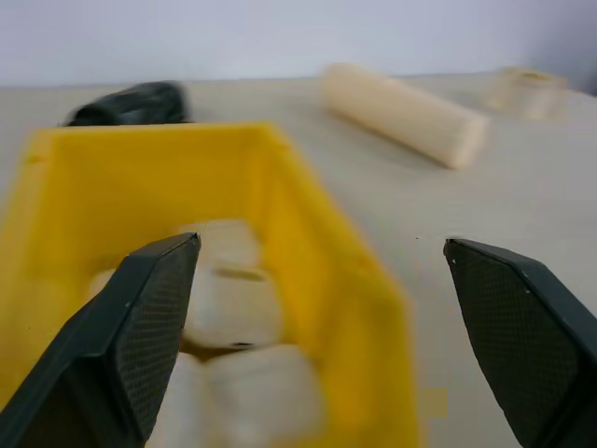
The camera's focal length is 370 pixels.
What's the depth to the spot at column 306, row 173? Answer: 18.3 cm, roughly.
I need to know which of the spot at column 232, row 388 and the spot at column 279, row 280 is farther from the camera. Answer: Farther: the spot at column 279, row 280
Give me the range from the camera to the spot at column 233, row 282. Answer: 18.3 cm from the camera.
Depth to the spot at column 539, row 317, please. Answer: Depth: 6.4 cm.
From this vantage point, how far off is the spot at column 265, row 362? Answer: The spot at column 265, row 362 sits about 14.8 cm away.
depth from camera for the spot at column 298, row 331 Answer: Around 18.0 cm.
